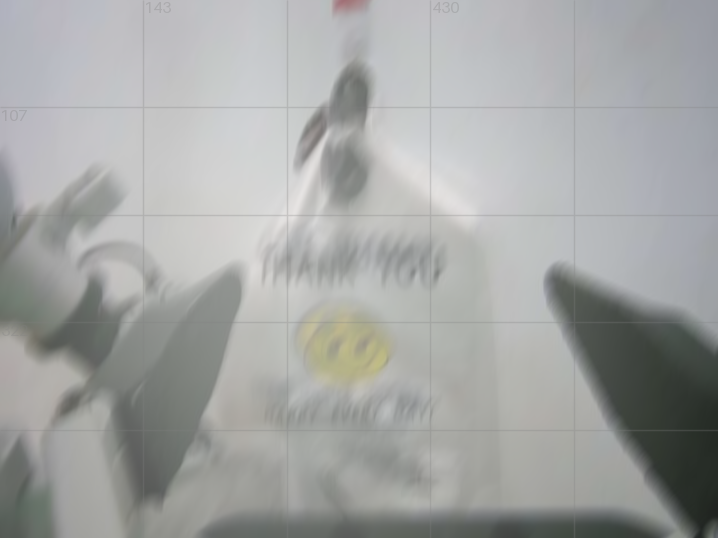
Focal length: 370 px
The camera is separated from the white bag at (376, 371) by 46.6 cm.
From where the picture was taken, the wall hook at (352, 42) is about 46.0 cm away.
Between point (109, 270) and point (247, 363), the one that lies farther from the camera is point (109, 270).
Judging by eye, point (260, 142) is 50.5 cm from the camera.
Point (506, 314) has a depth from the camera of 43.2 cm.
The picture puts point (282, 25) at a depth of 48.6 cm.
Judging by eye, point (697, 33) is 36.9 cm from the camera.
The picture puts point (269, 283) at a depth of 45.6 cm.
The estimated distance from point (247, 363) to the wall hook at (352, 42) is 33.5 cm.
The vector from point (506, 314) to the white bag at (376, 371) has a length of 16.7 cm.
